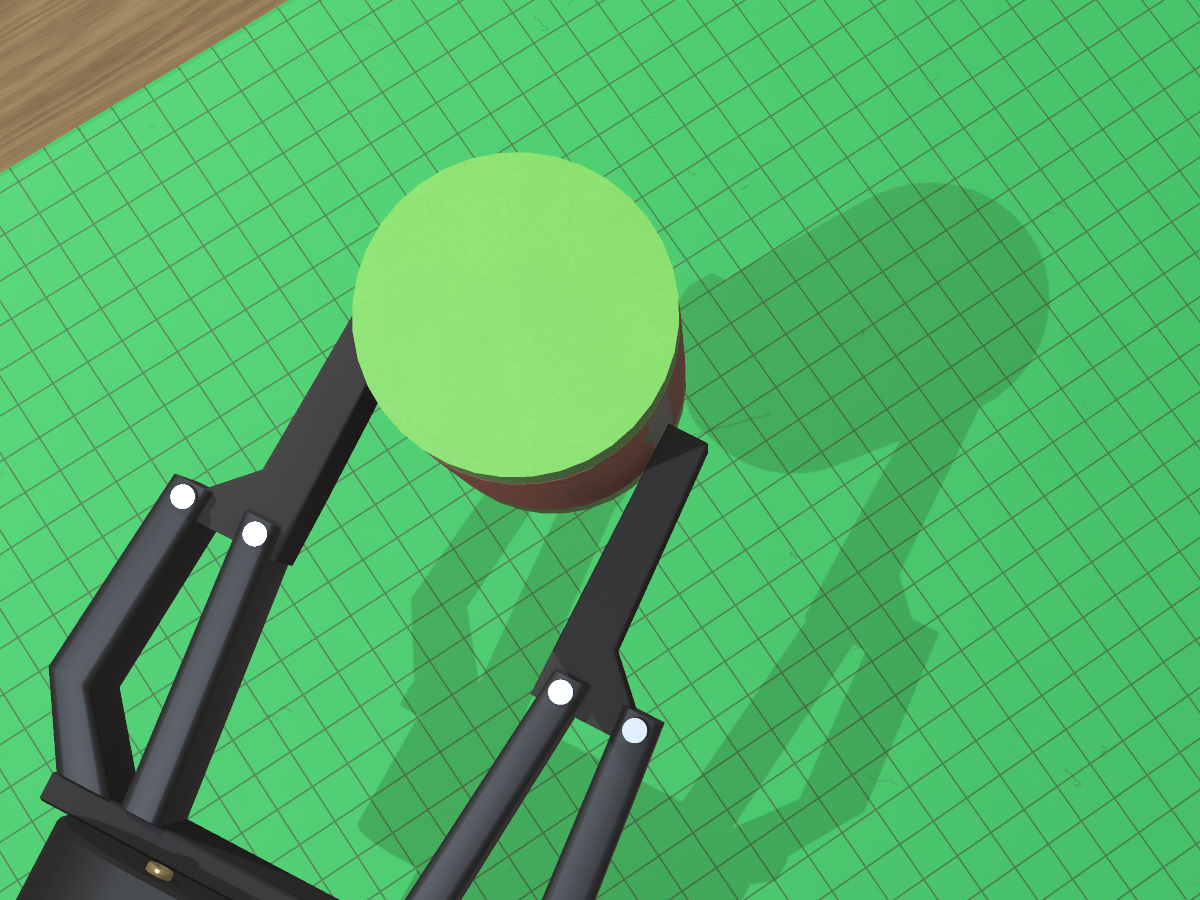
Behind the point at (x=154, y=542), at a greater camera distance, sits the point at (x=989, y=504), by 8.9 inches.
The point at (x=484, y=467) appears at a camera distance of 15.8 inches.
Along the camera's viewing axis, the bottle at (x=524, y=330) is 15.9 inches out.
